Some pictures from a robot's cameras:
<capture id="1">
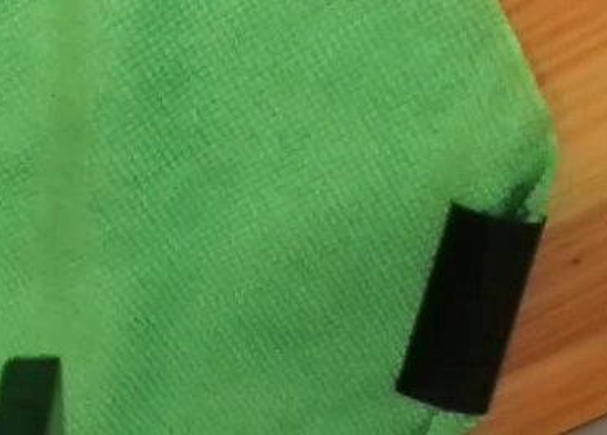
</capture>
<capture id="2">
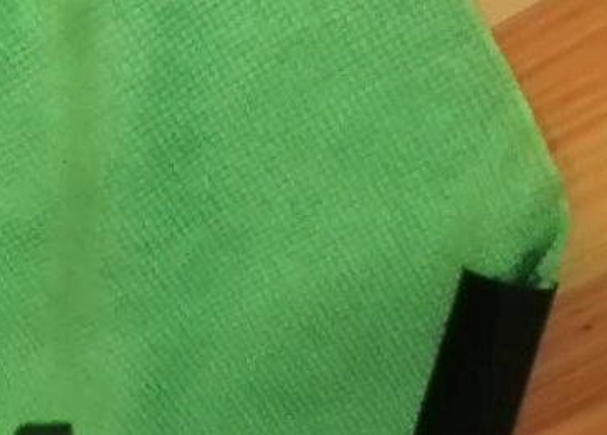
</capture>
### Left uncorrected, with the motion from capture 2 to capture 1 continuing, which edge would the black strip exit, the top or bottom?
top

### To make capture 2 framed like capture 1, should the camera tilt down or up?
down

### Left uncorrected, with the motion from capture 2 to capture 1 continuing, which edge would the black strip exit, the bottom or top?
top

